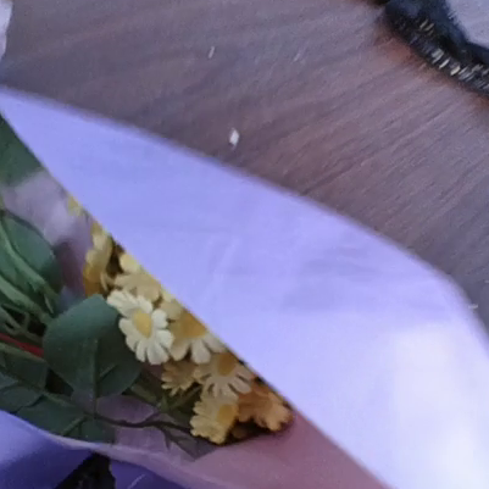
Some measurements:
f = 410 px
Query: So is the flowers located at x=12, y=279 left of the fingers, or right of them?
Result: left
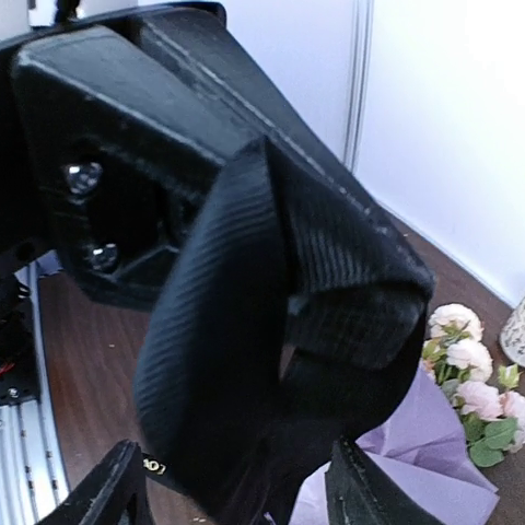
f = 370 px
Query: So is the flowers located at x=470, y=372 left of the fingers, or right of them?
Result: right
